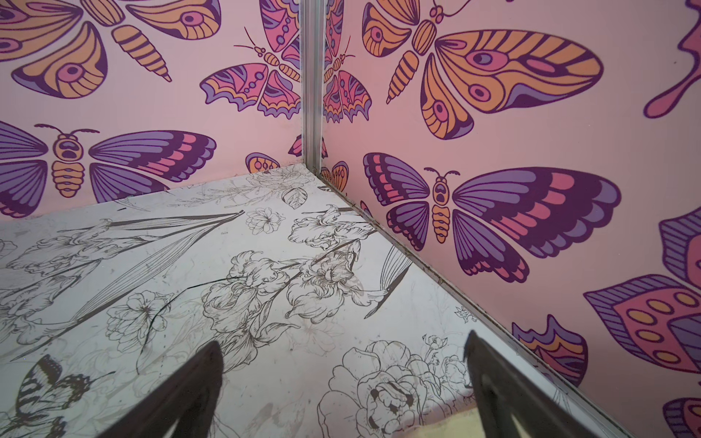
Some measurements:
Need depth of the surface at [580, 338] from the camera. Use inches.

About 9.7 inches

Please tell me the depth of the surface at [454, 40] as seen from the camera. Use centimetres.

About 27.3 centimetres

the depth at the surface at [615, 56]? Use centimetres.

About 18.1 centimetres

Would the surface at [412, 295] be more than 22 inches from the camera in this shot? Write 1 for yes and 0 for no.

0

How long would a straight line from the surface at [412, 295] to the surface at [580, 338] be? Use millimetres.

About 165 millimetres

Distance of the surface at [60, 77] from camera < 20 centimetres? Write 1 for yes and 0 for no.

0

